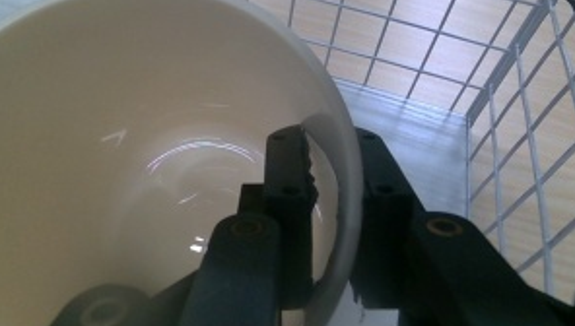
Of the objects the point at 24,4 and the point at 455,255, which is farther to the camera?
the point at 24,4

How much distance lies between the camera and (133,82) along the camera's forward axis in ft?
0.503

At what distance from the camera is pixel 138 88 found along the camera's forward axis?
15.8 centimetres

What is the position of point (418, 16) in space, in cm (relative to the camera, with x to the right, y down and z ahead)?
(10.6, -11.9, 33.4)

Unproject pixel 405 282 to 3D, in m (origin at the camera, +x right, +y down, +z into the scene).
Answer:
(0.022, 0.022, 0.079)

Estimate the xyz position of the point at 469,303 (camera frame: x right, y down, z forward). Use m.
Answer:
(0.023, 0.018, 0.055)

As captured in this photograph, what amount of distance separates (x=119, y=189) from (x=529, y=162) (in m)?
0.222

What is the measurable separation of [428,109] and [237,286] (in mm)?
206

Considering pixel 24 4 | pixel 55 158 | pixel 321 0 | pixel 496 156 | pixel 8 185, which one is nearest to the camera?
pixel 8 185

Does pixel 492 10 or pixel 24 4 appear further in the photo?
pixel 492 10

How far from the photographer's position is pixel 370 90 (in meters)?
0.243

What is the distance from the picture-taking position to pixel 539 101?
28.4cm

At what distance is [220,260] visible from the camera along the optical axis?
6.4 centimetres

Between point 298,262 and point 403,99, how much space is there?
18.4 centimetres

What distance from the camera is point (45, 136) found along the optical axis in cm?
14.0

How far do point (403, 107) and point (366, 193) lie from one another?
0.169 meters

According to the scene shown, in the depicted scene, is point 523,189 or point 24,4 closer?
point 523,189

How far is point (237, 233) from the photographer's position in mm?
71

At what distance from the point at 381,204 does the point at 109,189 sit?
125 millimetres

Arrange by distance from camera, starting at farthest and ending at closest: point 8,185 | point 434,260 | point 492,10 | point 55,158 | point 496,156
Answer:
point 492,10
point 496,156
point 55,158
point 8,185
point 434,260

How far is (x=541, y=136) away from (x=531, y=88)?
0.160 feet

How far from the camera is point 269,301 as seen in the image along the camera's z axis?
0.057 metres

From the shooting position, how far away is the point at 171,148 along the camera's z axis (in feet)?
0.572
